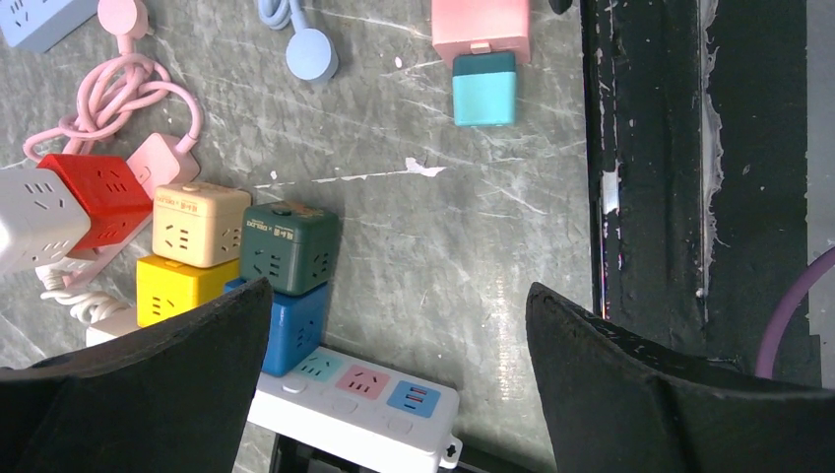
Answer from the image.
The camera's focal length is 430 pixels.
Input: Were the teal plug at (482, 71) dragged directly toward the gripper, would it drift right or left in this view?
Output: Left.
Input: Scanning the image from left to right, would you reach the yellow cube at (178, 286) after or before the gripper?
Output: Before.
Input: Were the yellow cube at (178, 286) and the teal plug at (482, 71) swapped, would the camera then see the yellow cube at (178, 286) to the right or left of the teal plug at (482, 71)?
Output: Right.
